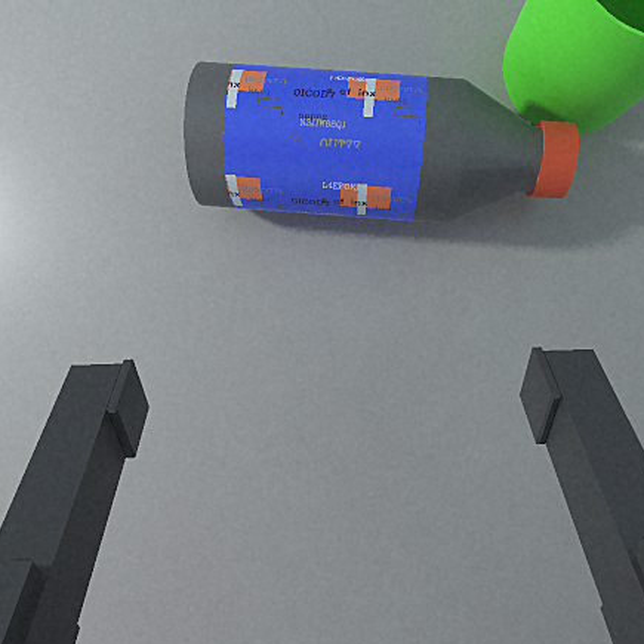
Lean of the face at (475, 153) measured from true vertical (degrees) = 59
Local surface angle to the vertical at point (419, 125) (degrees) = 87
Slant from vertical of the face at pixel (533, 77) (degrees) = 1
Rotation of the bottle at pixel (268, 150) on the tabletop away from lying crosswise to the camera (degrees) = 4
